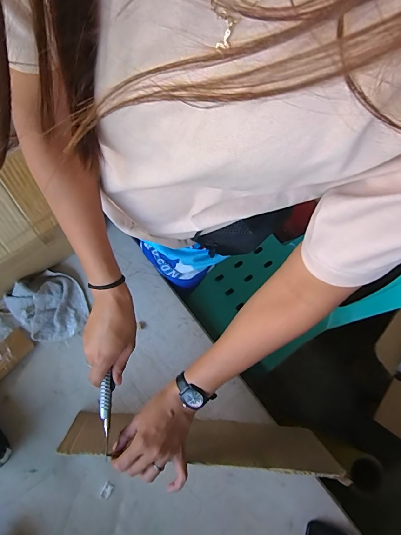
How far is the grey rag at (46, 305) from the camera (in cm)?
62.8
